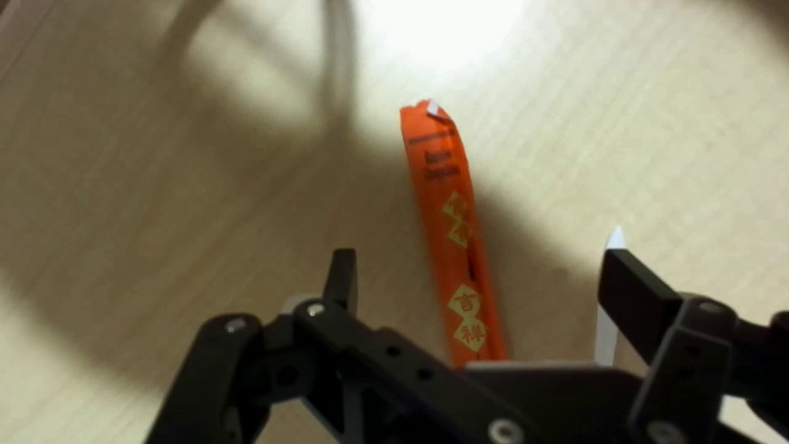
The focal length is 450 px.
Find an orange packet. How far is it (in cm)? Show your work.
Pixel: (431, 137)
Edges: (427, 237), (479, 226)
Apparent span = √((479 - 427)² + (237 - 226)²) = 53 px
Actual span ≈ 2.5 cm
Depth = focal length × actual span / apparent span = 450 × 2.5 / 53 = 21.2 cm
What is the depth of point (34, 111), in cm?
21.2
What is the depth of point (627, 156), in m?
0.204
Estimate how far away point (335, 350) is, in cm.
9.7
